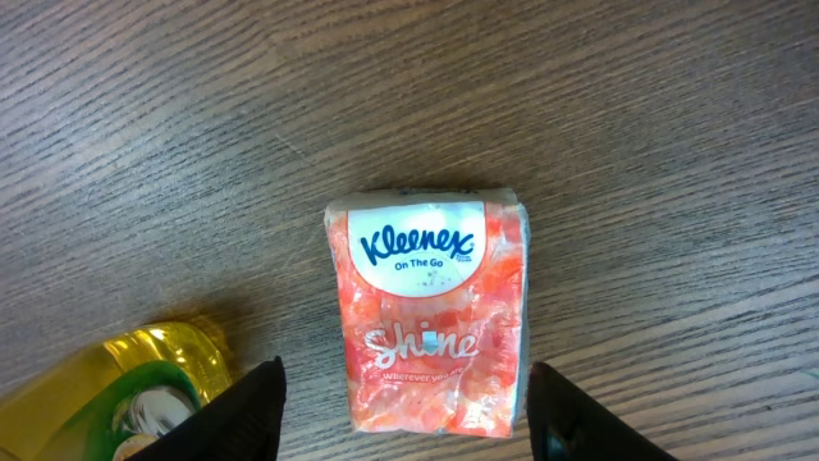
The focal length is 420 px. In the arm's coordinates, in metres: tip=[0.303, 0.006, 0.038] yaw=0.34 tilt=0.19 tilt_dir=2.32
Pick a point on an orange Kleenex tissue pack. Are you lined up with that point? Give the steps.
Orange Kleenex tissue pack: pixel (428, 247)
Spot straight below the gripper: (411, 331)
Offset right in the picture ≈ 0.005 m
Offset up in the picture ≈ 0.025 m
Picture right, in the arm's axes = (cos(yaw), sin(yaw)) = (cos(0.34), sin(0.34)) = (0.943, 0.333)
Picture up, in the arm's axes = (-sin(yaw), cos(yaw)) = (-0.333, 0.943)
Move = offset right * picture right + offset up * picture up = 0.005 * (0.943, 0.333) + 0.025 * (-0.333, 0.943) = (-0.004, 0.025) m
Target = tip + move = (0.303, 0.006) + (-0.004, 0.025) = (0.299, 0.031) m
Length of the move = sqrt((-0.004)^2 + 0.025^2) = 0.025 m
Lined up (within 0.02 m)? 0.025 >= 0.02, so no
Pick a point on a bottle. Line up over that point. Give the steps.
Bottle: pixel (106, 402)
Spot straight below the gripper: (411, 331)
Offset right in the picture ≈ -0.085 m
Offset up in the picture ≈ -0.020 m
Picture right, in the arm's axes = (cos(yaw), sin(yaw)) = (cos(0.34), sin(0.34)) = (0.943, 0.333)
Picture up, in the arm's axes = (-sin(yaw), cos(yaw)) = (-0.333, 0.943)
Move = offset right * picture right + offset up * picture up = -0.085 * (0.943, 0.333) + (-0.020) * (-0.333, 0.943) = (-0.073, -0.047) m
Target = tip + move = (0.303, 0.006) + (-0.073, -0.047) = (0.230, -0.041) m
Length of the move = sqrt((-0.073)^2 + (-0.047)^2) = 0.087 m
Lined up already (within 0.02 m)? 0.087 >= 0.02, so no
